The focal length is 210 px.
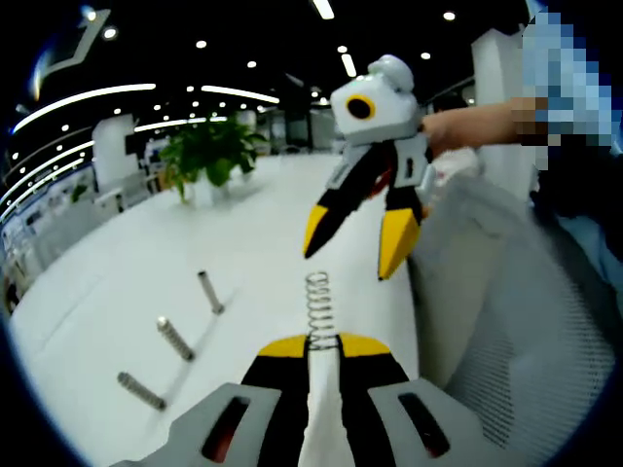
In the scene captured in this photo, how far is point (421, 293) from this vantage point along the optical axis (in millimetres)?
244

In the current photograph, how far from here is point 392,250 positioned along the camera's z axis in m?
0.126

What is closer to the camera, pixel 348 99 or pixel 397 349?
pixel 348 99

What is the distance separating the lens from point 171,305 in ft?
0.738

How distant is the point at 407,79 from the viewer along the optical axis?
13.3cm

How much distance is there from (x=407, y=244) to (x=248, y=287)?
21.1 centimetres

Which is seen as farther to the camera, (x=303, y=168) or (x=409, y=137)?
(x=303, y=168)

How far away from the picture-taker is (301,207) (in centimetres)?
52.3

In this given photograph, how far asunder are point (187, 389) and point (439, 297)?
0.292m

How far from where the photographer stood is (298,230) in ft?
1.345

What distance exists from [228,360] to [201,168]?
533mm

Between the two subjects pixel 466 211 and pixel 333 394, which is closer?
pixel 333 394

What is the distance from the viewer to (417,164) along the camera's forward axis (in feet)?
0.475

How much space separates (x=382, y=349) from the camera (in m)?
0.081

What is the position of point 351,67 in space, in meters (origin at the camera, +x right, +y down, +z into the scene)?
(0.787, -3.941, 3.523)

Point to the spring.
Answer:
[318,305]

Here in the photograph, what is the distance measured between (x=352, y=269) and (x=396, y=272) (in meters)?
0.064

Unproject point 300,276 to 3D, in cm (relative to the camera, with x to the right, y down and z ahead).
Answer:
(-2.4, 5.3, 28.2)
